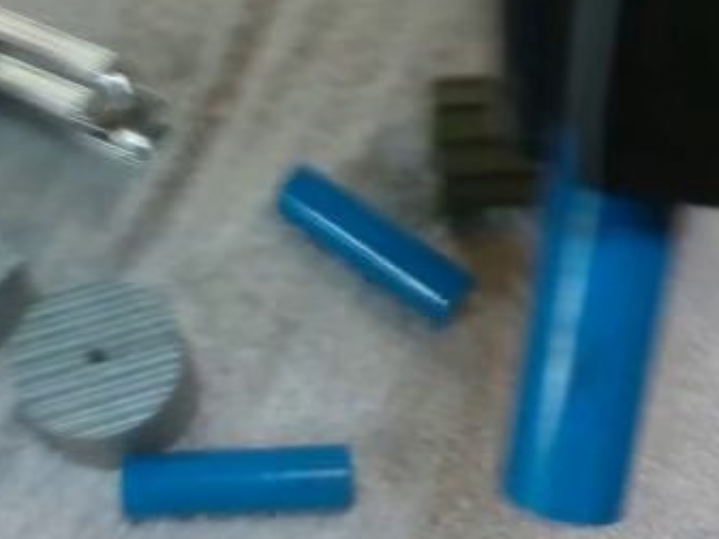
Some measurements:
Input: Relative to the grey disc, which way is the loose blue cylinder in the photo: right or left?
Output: Right.
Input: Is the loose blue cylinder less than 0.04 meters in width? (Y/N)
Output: Y.
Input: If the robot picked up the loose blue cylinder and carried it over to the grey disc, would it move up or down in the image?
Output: Up.
